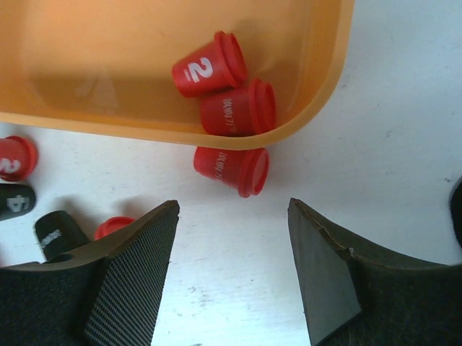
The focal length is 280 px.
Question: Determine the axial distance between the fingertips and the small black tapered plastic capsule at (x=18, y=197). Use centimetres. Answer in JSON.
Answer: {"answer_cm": 3.9}

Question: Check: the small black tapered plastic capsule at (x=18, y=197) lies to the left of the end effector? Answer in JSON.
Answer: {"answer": true}

